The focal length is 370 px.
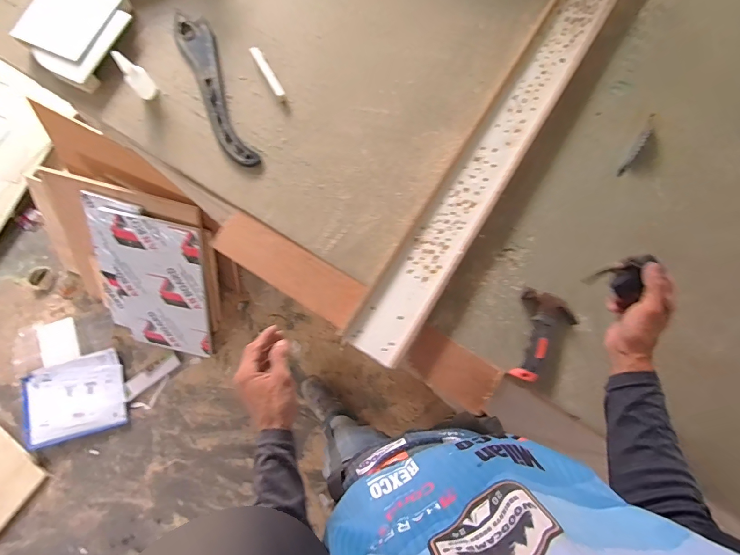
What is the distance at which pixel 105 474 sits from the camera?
1332mm

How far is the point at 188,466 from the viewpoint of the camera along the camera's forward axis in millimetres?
1329

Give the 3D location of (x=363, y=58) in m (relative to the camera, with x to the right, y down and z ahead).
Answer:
(-0.014, -0.450, 0.768)

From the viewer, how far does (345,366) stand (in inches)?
54.41

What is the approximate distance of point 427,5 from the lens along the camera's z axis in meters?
0.796

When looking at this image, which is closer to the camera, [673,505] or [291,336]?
[673,505]

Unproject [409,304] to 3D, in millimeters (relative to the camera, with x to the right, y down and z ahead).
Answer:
(67, 46, 645)

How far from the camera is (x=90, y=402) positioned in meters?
1.345

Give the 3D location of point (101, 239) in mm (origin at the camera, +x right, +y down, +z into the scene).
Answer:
(-851, -119, 1184)

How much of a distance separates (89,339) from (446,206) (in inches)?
56.28

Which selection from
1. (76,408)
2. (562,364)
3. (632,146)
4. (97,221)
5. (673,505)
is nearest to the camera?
(673,505)

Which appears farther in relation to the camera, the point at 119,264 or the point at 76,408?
the point at 76,408

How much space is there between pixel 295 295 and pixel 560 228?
505mm

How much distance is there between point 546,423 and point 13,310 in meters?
1.833

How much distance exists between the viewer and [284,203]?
70.7cm

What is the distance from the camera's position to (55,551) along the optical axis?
4.139ft

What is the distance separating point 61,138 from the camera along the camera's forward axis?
46.42 inches

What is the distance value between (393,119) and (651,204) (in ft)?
1.688

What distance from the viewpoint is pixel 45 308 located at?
1.418 meters

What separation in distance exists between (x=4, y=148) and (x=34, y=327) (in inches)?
28.27

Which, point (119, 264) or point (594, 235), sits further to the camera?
point (119, 264)

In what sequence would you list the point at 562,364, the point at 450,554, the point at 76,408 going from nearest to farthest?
the point at 450,554, the point at 562,364, the point at 76,408

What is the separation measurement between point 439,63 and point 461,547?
80.4 cm
